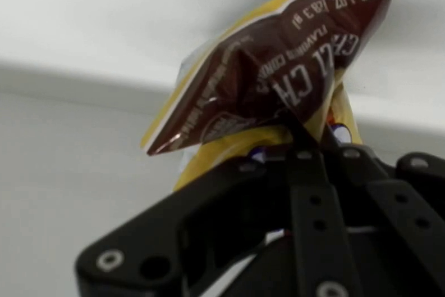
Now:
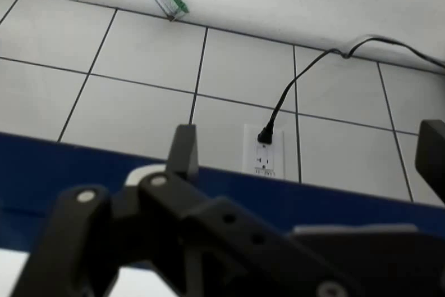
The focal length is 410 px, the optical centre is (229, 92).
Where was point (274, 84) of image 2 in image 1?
out of view
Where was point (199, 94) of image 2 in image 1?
out of view
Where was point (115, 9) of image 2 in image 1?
out of view
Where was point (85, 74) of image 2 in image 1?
out of view
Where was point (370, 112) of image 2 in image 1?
out of view
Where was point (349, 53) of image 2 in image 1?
out of view
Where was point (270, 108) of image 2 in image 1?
out of view
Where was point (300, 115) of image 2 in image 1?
out of view
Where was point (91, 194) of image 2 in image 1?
on the gripper
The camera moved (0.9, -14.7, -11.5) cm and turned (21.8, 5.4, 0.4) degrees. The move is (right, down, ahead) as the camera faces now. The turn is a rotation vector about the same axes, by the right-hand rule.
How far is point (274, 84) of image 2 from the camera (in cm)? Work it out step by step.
Same point in image 1: out of view, so can't triangulate
Depth ≈ 85.6 cm
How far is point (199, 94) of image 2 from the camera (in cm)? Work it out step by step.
Same point in image 1: out of view, so can't triangulate
Depth ≈ 79.3 cm
